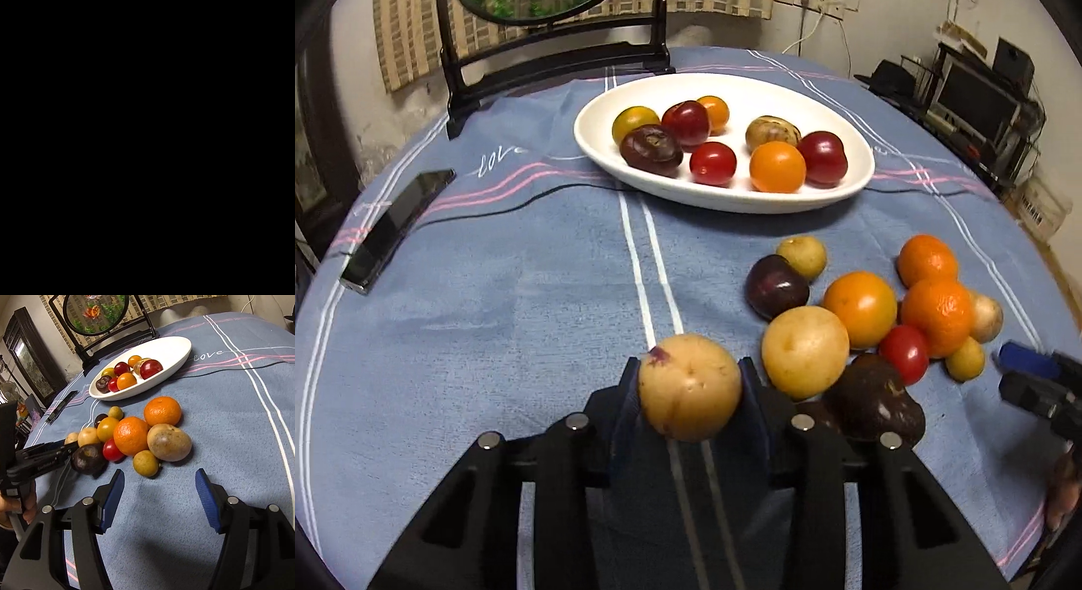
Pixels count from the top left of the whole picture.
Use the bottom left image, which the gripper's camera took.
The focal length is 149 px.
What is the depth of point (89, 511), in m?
0.066
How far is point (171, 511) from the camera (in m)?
0.119
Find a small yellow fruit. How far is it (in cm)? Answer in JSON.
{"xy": [146, 463], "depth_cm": 13.7}
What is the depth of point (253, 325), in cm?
28.4
